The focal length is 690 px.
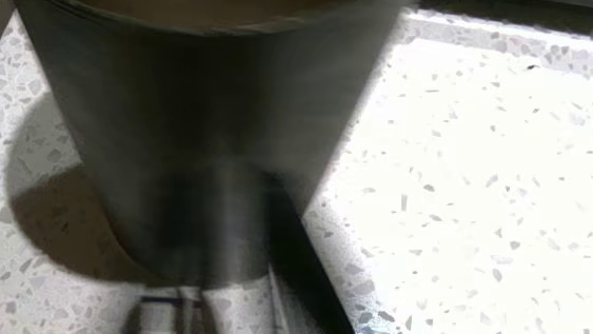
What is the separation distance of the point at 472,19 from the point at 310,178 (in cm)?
14.1

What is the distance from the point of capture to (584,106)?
24.1 centimetres

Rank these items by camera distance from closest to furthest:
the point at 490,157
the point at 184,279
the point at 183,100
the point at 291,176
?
1. the point at 183,100
2. the point at 291,176
3. the point at 184,279
4. the point at 490,157

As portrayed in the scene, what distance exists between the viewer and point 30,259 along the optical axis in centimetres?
18.8

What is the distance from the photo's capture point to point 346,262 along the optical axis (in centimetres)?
20.1

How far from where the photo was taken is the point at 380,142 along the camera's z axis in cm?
22.4

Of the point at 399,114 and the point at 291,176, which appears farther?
the point at 399,114

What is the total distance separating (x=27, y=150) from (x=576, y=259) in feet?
0.552

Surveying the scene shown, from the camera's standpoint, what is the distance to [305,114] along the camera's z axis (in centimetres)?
11.7

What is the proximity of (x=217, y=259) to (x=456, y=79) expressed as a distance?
0.117 m

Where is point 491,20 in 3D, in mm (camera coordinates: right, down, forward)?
(65, -50, 256)

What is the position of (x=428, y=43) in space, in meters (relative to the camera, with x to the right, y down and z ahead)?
(0.043, -0.042, 0.247)

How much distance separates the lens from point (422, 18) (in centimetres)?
25.3

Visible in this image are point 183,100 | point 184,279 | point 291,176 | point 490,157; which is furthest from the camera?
point 490,157

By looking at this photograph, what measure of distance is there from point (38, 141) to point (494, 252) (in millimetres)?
143

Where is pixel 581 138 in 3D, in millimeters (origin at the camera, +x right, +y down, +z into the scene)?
(88, -8, 234)

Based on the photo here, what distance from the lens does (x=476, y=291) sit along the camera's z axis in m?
0.202

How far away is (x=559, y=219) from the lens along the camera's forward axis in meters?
0.218

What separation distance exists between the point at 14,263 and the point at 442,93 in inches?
5.81

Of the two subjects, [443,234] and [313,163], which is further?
[443,234]

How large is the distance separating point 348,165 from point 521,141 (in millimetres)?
56

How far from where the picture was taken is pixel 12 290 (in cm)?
18.2
